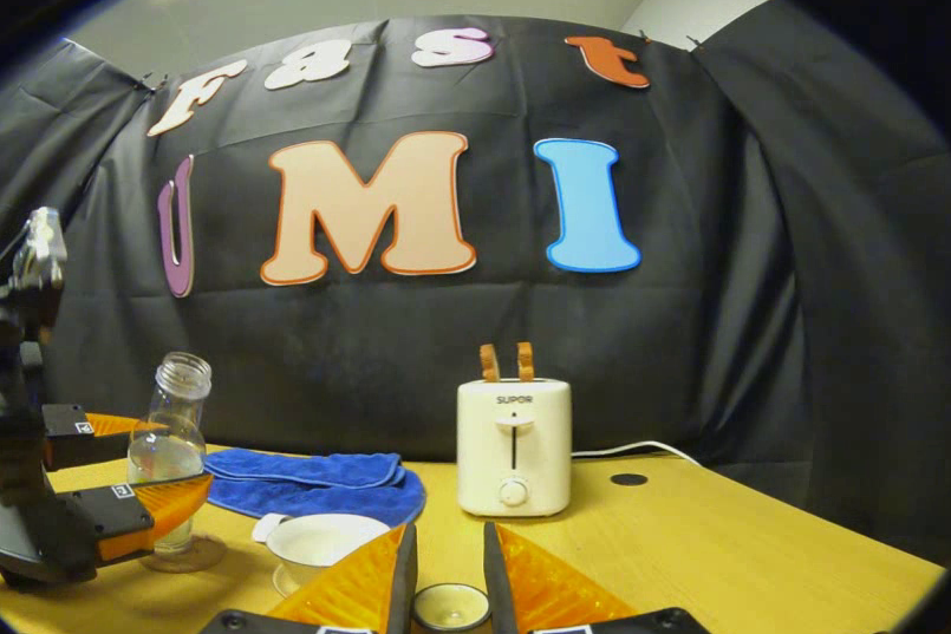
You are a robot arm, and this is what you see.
In the robot's view, is the white toaster narrower than 6 cm? Yes or no? no
Which direction, right or left, gets the blue towel at <366, 487> over to the white toaster? right
